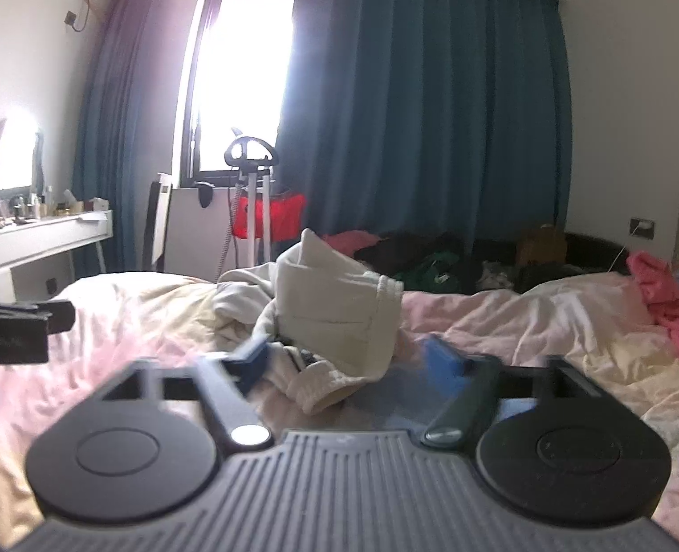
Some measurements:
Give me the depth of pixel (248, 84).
~172.8 centimeters
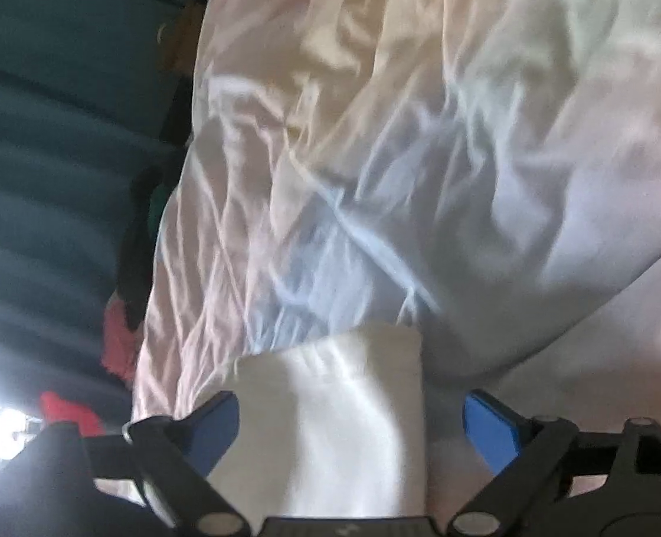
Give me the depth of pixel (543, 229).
~16.0 centimeters
